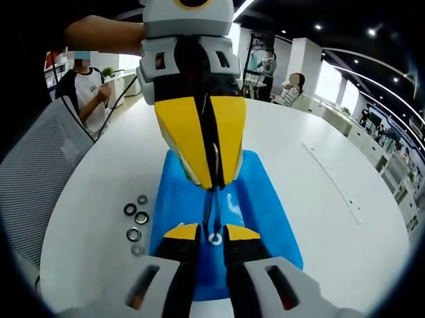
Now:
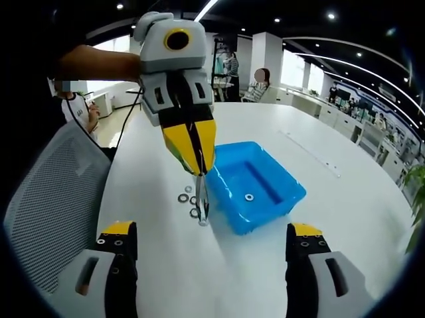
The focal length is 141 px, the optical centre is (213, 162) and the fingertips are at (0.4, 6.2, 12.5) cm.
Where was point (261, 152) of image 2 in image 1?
[259, 168]
